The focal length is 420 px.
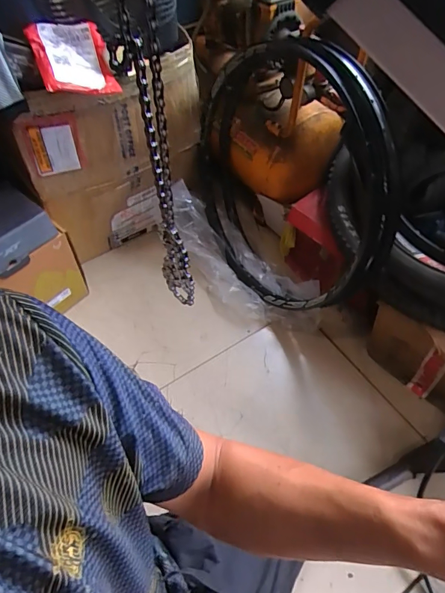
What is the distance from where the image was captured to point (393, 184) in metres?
0.86

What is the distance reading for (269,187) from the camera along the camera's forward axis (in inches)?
43.16

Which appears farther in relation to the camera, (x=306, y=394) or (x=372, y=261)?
(x=306, y=394)

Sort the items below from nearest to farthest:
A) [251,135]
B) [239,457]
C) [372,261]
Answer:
1. [239,457]
2. [372,261]
3. [251,135]

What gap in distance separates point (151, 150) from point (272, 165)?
2.463 ft

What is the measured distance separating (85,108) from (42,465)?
2.589ft

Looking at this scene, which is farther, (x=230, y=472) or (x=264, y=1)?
(x=264, y=1)

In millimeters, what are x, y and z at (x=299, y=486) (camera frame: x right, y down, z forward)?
(61, 149, 326)

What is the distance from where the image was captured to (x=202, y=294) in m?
1.15

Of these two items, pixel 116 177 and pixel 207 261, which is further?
pixel 207 261

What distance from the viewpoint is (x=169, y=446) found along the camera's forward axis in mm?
334

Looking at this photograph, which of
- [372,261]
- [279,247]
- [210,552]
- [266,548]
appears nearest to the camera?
[266,548]

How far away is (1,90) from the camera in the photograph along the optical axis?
758 millimetres

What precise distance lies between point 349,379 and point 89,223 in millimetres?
766

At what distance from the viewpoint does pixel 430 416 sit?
95.6 cm

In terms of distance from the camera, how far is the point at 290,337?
1087mm

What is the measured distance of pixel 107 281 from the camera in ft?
3.69

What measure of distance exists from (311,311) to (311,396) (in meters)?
0.21

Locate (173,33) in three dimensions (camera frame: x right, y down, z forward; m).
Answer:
(-0.111, -0.597, 0.944)

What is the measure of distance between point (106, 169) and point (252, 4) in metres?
0.50

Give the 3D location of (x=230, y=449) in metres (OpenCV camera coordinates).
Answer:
(0.008, 0.143, 0.388)

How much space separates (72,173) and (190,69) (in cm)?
35.3

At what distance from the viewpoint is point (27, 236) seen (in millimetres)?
875
